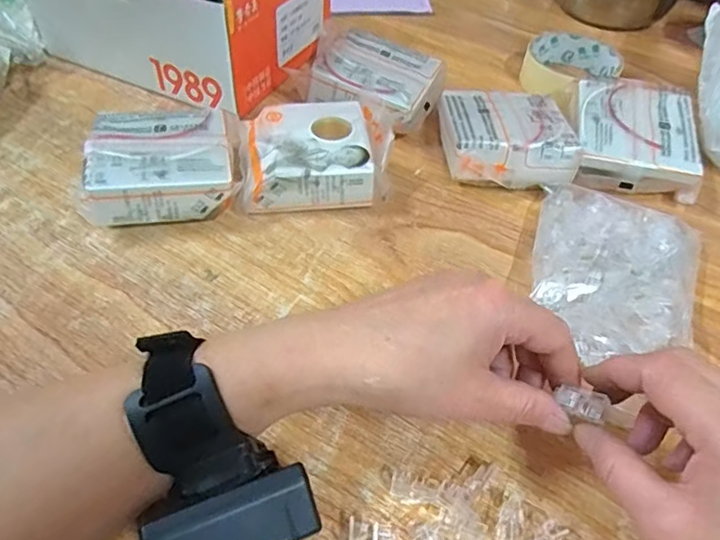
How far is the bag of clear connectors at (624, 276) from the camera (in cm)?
36.1
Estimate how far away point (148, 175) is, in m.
0.364
